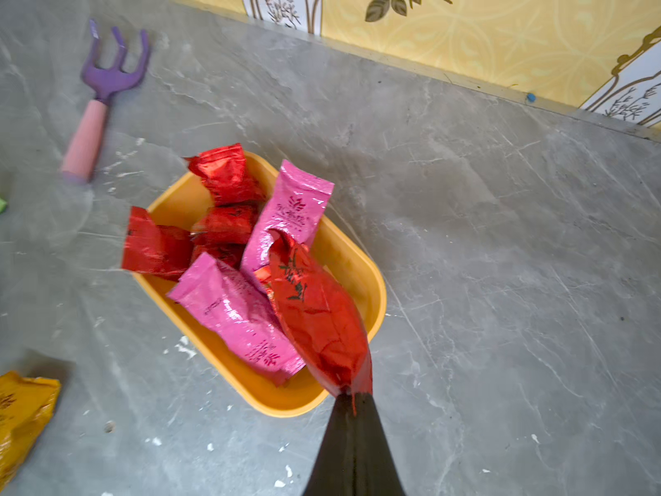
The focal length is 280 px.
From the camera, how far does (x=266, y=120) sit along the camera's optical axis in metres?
0.397

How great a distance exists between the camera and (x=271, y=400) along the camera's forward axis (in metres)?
0.266

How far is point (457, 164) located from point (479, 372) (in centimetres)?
25.7

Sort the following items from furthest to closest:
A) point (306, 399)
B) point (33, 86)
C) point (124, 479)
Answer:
point (33, 86), point (124, 479), point (306, 399)

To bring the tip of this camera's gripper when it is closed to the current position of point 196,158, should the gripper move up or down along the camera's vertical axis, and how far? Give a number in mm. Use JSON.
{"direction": "up", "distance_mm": 129}

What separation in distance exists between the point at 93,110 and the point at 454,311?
511mm

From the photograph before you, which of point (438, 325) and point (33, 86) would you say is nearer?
point (438, 325)

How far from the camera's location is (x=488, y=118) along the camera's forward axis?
0.406 meters

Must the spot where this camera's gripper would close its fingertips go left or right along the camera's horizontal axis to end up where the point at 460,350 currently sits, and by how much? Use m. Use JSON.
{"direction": "right", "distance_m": 0.150}

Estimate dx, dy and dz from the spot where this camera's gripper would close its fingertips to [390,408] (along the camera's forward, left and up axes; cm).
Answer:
(21.5, -6.1, -11.8)

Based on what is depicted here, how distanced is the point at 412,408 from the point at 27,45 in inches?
26.68

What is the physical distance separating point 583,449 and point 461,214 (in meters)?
0.291

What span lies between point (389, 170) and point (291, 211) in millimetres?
177

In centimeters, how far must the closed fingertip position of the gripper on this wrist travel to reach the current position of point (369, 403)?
1.2

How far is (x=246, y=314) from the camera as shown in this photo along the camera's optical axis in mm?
258

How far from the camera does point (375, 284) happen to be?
0.279 metres

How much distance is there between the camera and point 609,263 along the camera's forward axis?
13.91 inches

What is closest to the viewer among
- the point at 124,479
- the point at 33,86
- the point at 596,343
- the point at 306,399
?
the point at 306,399

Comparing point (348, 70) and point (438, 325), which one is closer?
point (438, 325)

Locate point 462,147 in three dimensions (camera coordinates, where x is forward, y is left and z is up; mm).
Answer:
(393, -193, 136)

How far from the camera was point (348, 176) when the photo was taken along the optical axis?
37.7cm

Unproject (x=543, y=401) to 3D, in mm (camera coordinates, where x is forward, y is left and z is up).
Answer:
(313, -253, -170)

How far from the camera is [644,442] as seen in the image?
0.303m

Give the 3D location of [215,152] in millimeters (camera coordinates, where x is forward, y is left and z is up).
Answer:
(270, 106, 84)

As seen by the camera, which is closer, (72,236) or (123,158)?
(72,236)

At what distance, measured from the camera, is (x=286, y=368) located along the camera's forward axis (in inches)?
11.26

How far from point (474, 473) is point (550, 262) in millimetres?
259
